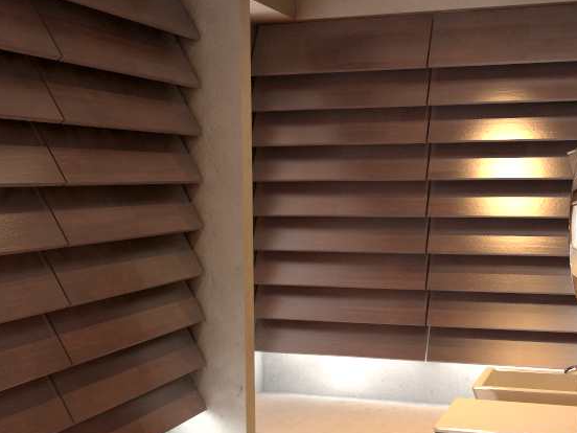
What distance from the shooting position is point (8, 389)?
2.73 meters

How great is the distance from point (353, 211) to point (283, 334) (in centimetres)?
80

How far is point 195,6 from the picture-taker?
12.4 feet

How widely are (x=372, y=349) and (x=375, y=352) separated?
0.02 meters

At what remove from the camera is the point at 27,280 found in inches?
109

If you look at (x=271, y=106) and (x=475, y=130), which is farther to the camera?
(x=271, y=106)

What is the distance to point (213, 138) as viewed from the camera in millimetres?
3772

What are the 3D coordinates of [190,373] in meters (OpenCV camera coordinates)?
(-0.41, 0.66, 3.85)

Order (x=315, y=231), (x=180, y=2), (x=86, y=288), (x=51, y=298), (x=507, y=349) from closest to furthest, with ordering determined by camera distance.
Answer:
(x=51, y=298), (x=86, y=288), (x=180, y=2), (x=507, y=349), (x=315, y=231)

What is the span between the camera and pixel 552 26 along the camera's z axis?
463cm

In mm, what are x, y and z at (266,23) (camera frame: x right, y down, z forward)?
(-123, -1056, 5169)

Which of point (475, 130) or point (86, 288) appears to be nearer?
point (86, 288)

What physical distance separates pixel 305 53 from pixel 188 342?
192cm

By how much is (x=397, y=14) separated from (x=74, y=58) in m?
2.40

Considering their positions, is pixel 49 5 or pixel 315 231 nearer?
pixel 49 5

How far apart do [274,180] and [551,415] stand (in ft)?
8.84

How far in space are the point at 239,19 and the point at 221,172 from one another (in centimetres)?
60

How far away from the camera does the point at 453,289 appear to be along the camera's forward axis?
474 centimetres

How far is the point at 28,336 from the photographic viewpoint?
2.78m

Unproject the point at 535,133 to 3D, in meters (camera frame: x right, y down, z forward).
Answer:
(1.22, -0.41, 4.59)

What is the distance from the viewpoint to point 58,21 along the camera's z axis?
295 cm

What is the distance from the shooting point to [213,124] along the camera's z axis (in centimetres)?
377

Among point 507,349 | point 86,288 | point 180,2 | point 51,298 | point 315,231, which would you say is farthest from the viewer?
point 315,231
